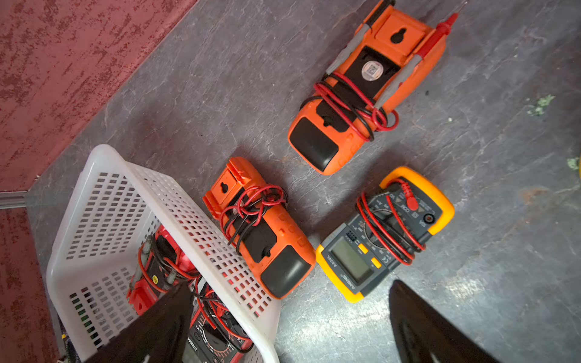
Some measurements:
Which direction of camera yaw, right or left, would bring the white perforated basket near (126,198) closer to the middle of the image?
A: right B: left
B: left

Of the yellow multimeter near (378,241) or the orange multimeter near (275,248), which would a right-moving sweep hit last?
A: the yellow multimeter B: the orange multimeter
A: the yellow multimeter

If something is placed just right of the yellow multimeter near (378,241) in the picture, is it on the side of the yellow multimeter near (378,241) that faces the orange multimeter near (275,248)?
A: yes B: no
B: no

If this photo were printed and then turned round through a half circle, which side would the white perforated basket near (126,198) be on, left or right?
A: right B: left
A: right

